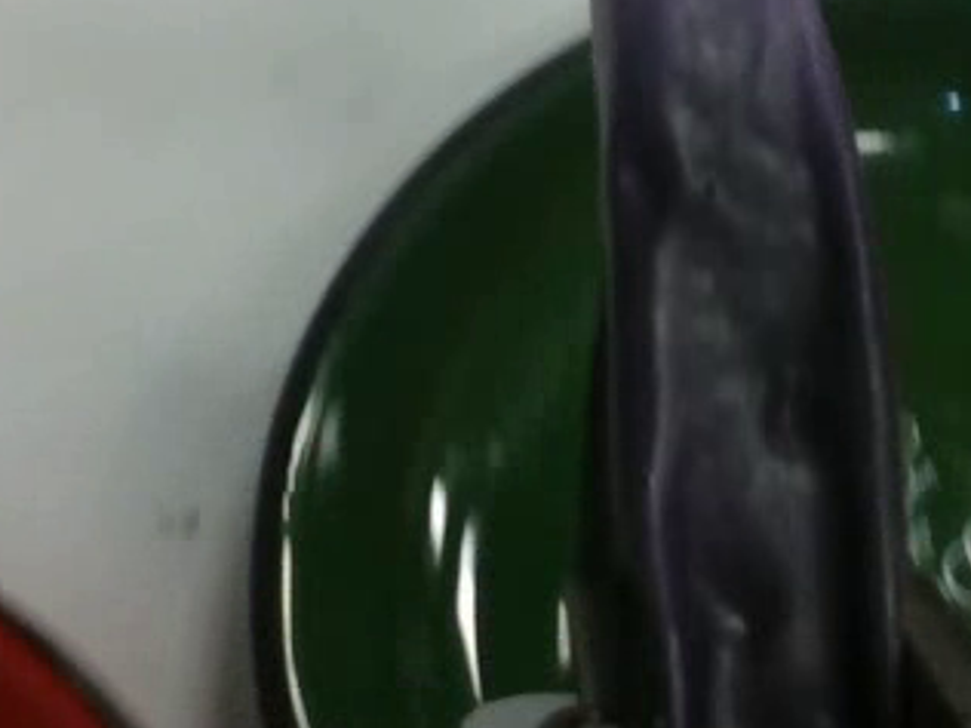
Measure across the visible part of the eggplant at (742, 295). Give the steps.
Physical size ≈ 2.3 cm
Endpoints: (605, 298), (869, 294)
Apparent size = √((869 − 605)² + (298 − 294)²) = 264 px
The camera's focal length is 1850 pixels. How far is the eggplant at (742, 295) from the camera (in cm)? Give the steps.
Distance = focal length × physical size ÷ apparent size = 1850 × 2.3 ÷ 264 = 16.1 cm
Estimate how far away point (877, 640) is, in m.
0.158
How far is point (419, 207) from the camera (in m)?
0.312
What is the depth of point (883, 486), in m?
0.163
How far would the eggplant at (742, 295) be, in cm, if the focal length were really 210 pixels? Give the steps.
Distance = focal length × physical size ÷ apparent size = 210 × 2.3 ÷ 264 = 1.8 cm
